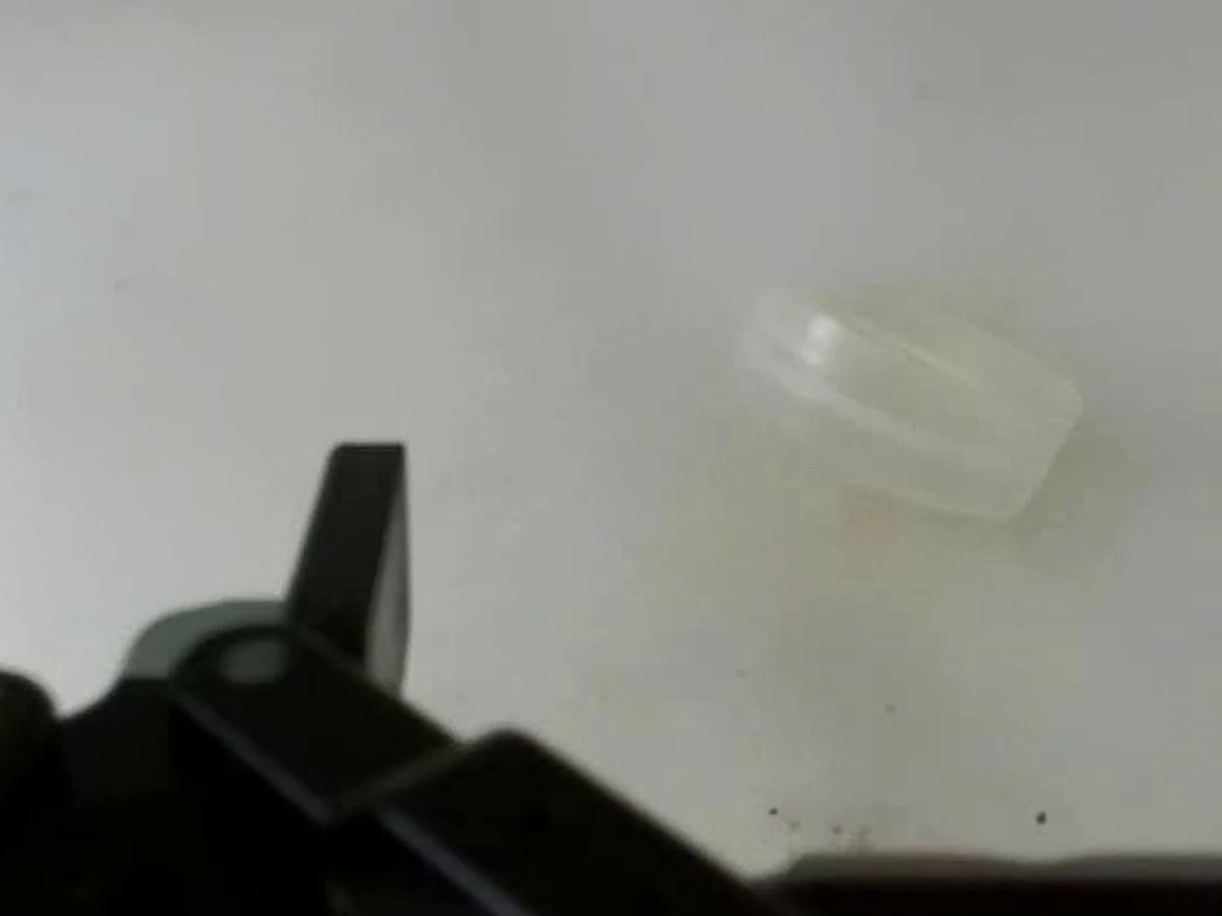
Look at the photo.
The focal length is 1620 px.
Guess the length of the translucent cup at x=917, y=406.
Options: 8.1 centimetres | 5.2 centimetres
5.2 centimetres
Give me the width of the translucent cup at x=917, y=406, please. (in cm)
3.0 centimetres
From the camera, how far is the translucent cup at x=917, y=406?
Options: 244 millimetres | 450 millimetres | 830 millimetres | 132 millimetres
244 millimetres
